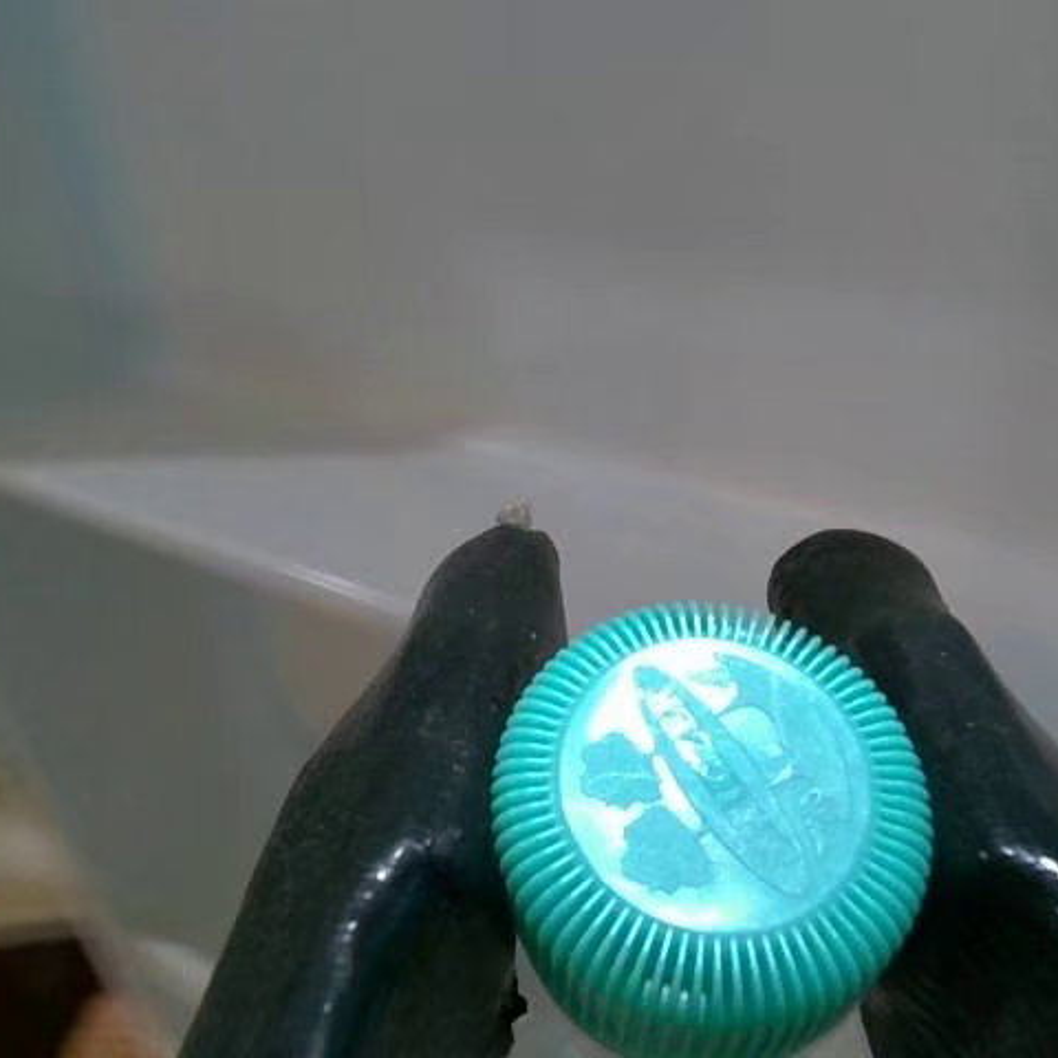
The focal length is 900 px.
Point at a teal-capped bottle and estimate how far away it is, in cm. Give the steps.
Position in the image: (713, 821)
Endpoints: (494, 830), (931, 830)
Size in pixels = 931 − 494 = 437 px
True size ≈ 3.0 cm
Distance from the camera = focal length × true size ÷ size in pixels = 900 × 3.0 ÷ 437 = 6.2 cm
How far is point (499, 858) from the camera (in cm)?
6.1
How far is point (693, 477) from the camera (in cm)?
19.6
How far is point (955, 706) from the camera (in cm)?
6.6
